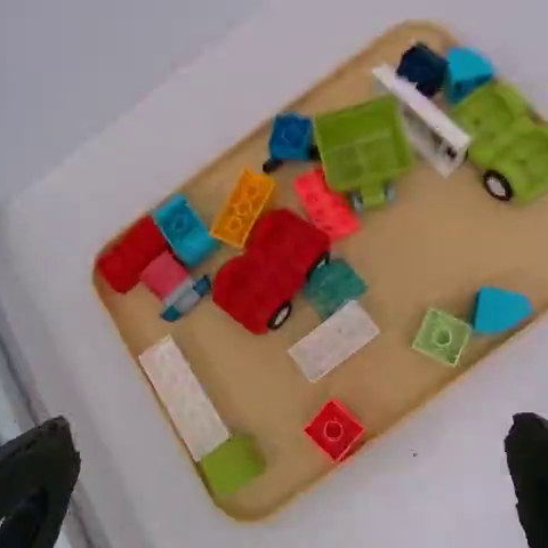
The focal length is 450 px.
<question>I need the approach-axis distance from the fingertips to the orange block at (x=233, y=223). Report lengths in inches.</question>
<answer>11.0 inches.</answer>
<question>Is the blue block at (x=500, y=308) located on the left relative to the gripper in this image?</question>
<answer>No.</answer>
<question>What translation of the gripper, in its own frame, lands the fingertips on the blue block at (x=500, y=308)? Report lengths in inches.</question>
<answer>Right: 5.6 inches, down: 3.1 inches, forward: 7.5 inches.</answer>
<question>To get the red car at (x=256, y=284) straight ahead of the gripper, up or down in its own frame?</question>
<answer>Down.</answer>
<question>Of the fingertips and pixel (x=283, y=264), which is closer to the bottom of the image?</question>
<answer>The fingertips.</answer>
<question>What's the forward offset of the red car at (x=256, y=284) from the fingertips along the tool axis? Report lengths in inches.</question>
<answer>9.4 inches.</answer>
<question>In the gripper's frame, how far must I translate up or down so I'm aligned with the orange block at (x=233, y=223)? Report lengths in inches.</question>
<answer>Down: 1.9 inches.</answer>
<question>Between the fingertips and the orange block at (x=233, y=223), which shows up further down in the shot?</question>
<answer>The fingertips.</answer>
